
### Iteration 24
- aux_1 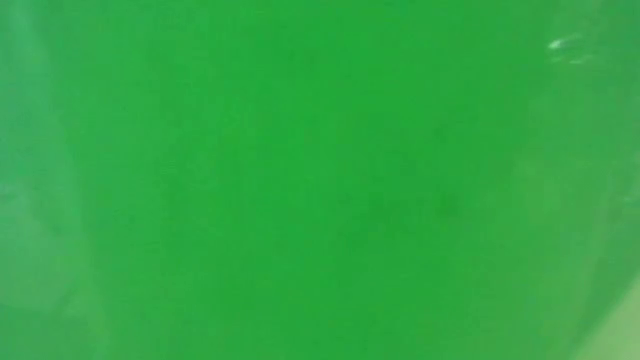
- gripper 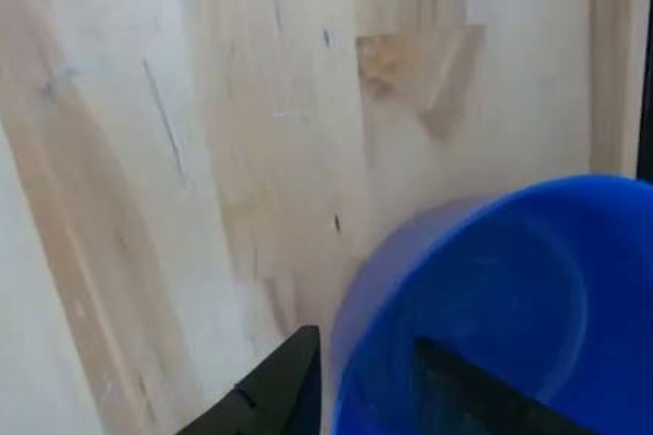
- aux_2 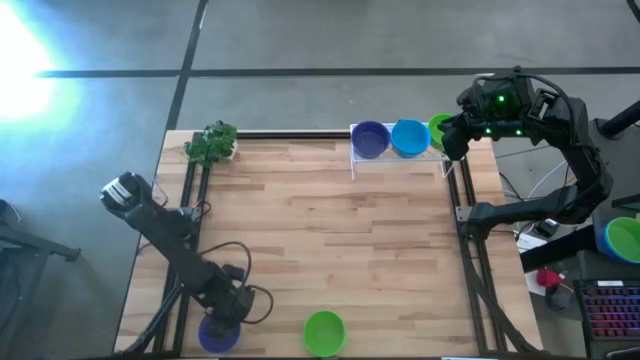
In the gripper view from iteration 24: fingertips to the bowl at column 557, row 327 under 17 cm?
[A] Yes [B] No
[A] Yes

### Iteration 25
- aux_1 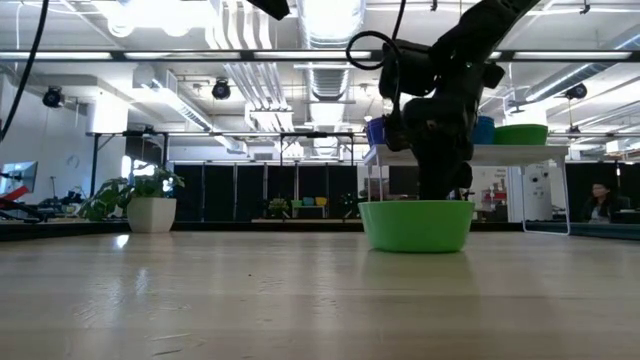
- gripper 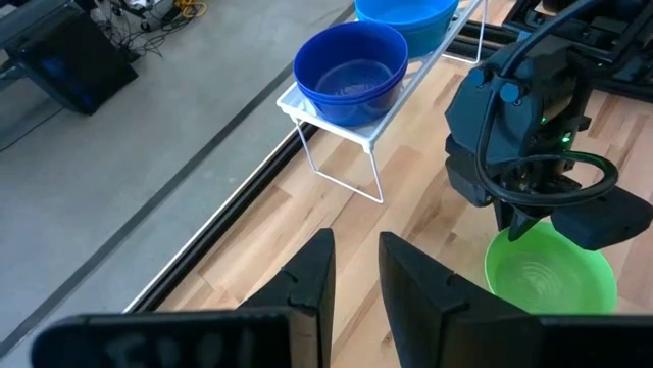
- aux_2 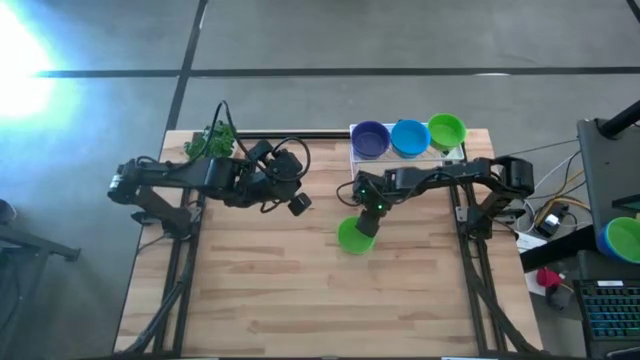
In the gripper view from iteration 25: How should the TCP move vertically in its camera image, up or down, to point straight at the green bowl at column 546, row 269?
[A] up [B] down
[B] down
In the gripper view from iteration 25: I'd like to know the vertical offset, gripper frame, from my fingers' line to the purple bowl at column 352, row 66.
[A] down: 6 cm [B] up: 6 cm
[B] up: 6 cm
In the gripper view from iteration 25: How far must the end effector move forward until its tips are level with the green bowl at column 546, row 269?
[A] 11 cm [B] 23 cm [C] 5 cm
[B] 23 cm
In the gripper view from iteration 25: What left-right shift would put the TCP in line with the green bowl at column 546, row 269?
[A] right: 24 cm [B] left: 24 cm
[A] right: 24 cm
